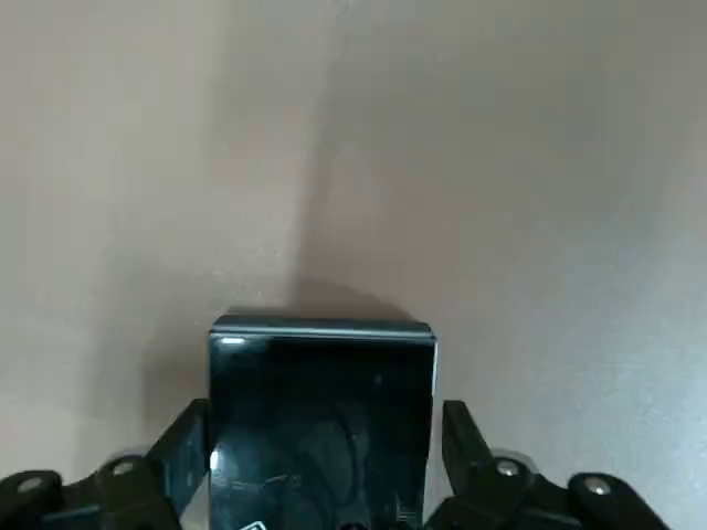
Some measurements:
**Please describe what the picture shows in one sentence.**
A glossy black, box-like object sits between two black gripper fingers in front of a smooth, pale beige-grey surface.

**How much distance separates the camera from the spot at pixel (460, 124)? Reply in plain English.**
Around 5.6 inches.

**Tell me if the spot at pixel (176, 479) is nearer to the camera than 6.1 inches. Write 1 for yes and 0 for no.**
1

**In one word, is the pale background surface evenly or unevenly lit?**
Unevenly

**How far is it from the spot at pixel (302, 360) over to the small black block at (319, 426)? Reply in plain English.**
Around 0.9 inches, point to point.

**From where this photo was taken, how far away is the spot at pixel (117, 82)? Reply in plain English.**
The depth is 5.4 inches.

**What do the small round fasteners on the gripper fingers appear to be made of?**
They appear to be made of metal.

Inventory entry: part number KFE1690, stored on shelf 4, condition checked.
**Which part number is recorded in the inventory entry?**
KFE1690

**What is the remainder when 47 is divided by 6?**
The remainder is 5.

